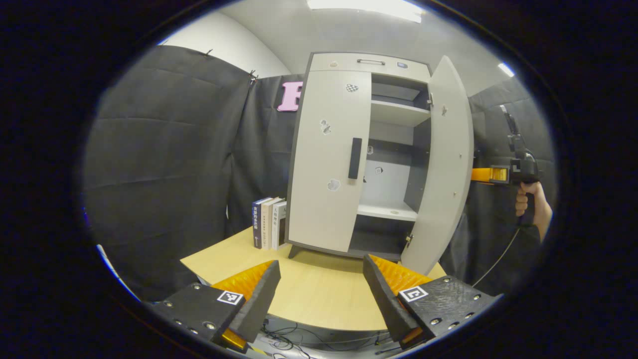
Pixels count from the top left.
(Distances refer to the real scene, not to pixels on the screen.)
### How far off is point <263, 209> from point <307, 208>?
0.252 metres

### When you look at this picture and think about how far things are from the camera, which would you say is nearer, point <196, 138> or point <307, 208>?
Point <307, 208> is nearer the lens.

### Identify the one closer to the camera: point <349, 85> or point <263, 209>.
Point <349, 85>, I think.

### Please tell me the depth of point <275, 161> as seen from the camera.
It's 1.156 metres away.

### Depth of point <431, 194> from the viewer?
0.445 metres from the camera.

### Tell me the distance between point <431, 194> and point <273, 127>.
It's about 1.128 metres.

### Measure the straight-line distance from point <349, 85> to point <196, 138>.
I'd say 1.019 metres.

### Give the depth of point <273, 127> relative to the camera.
Somewhere near 1.128 metres.

